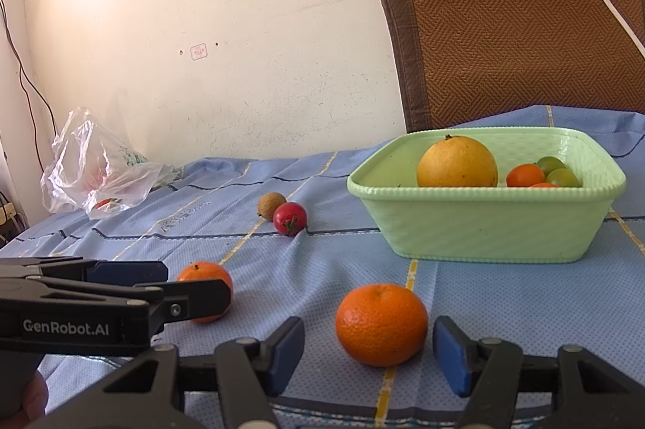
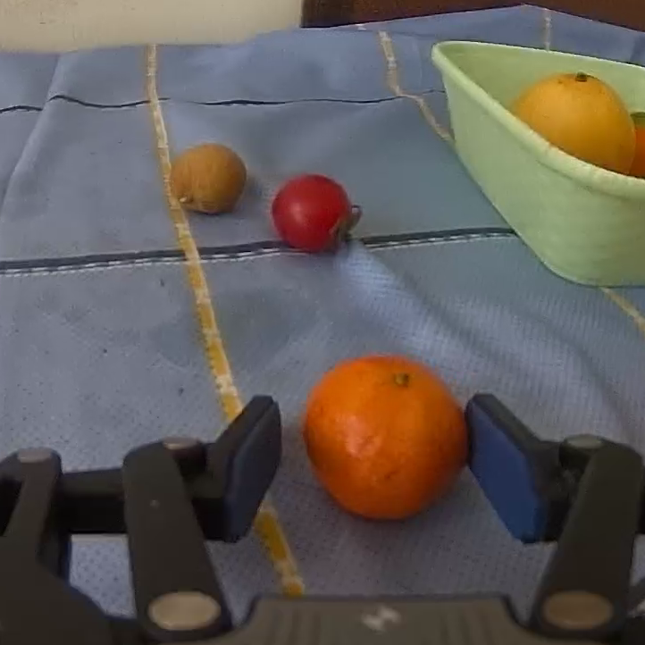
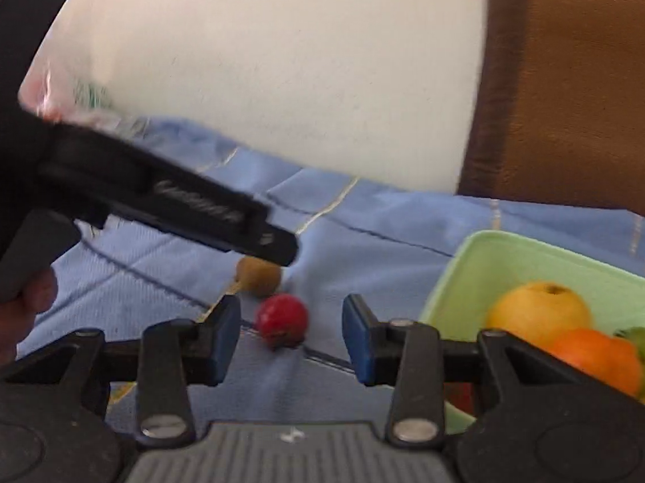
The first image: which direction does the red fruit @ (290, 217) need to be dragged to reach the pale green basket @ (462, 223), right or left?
Right
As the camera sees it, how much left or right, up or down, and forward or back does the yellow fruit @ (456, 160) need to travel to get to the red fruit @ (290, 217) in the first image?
Left by 4.9 in, then down by 1.5 in, then forward by 1.4 in
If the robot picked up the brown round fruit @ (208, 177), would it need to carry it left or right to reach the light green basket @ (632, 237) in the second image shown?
Right
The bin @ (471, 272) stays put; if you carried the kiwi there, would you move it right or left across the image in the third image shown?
Right
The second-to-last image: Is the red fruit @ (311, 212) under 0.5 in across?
No
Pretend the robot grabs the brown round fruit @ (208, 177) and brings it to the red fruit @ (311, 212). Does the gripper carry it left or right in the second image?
Right
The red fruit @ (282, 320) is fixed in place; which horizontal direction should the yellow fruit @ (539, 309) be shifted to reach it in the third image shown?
Left
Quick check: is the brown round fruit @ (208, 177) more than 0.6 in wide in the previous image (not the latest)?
Yes
